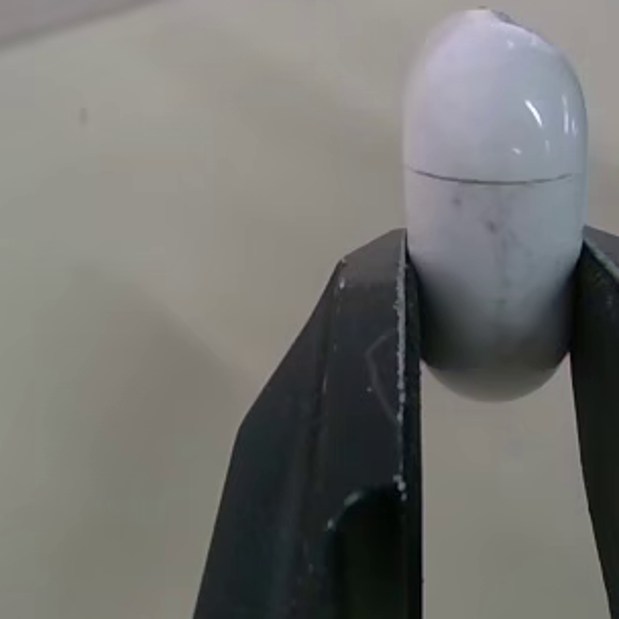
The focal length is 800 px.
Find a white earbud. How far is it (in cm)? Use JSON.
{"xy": [495, 129], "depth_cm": 7.8}
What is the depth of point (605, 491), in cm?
7.3
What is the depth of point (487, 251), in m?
0.080
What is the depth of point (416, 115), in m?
0.083
